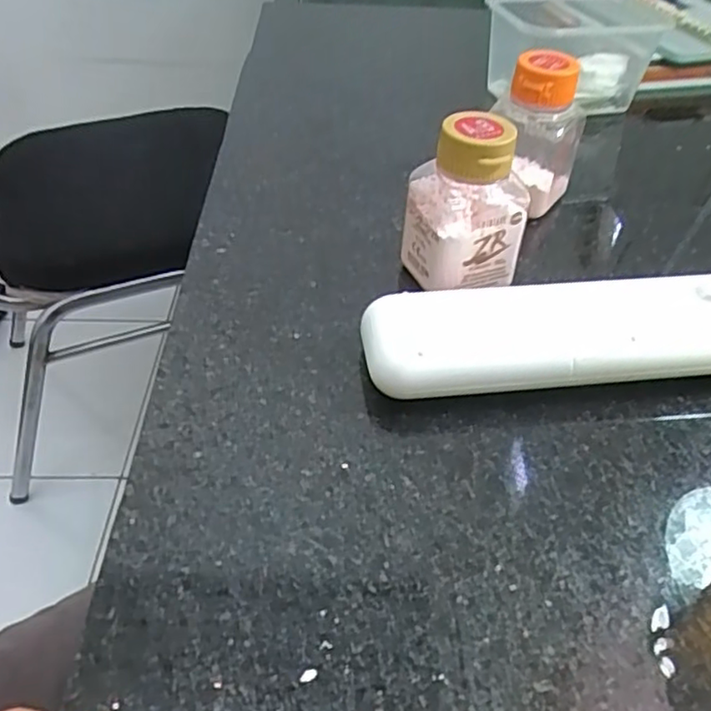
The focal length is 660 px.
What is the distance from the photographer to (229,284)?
290mm

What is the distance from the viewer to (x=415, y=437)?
23.2cm

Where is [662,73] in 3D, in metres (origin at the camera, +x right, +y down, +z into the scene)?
(0.214, -0.198, 0.451)

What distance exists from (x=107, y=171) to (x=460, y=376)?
116.5 cm

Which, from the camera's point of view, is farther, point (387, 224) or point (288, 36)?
point (288, 36)

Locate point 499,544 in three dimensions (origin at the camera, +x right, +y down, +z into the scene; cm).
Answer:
(4.4, 5.8, 20.3)

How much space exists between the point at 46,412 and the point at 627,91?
4.092 ft

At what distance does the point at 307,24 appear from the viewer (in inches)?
20.75

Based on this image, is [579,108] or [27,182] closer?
[579,108]

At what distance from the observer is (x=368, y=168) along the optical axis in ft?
1.22

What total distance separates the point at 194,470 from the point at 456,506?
0.09 m

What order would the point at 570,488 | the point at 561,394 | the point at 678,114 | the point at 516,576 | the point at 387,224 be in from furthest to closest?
1. the point at 678,114
2. the point at 387,224
3. the point at 561,394
4. the point at 570,488
5. the point at 516,576

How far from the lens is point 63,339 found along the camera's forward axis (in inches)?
35.32

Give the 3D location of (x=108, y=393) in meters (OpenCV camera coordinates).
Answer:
(-0.502, 0.077, 1.338)

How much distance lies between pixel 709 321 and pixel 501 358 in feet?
0.29

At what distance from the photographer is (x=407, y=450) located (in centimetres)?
22.8

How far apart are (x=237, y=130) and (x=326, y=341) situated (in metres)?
0.20

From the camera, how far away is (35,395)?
0.96m

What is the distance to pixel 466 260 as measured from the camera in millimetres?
265

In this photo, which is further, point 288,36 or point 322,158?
point 288,36

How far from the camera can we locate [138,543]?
0.653 feet

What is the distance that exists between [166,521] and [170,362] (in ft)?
0.23

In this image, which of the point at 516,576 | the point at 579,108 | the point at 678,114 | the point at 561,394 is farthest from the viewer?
the point at 678,114
